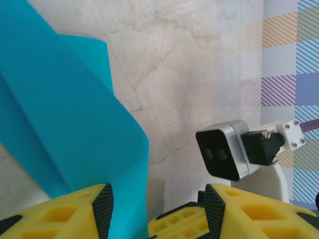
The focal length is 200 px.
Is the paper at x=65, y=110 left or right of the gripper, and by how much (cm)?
4.6 centimeters to the left
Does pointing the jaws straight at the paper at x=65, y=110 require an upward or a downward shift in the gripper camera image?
up
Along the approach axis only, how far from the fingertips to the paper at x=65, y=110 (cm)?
~2.1 centimeters
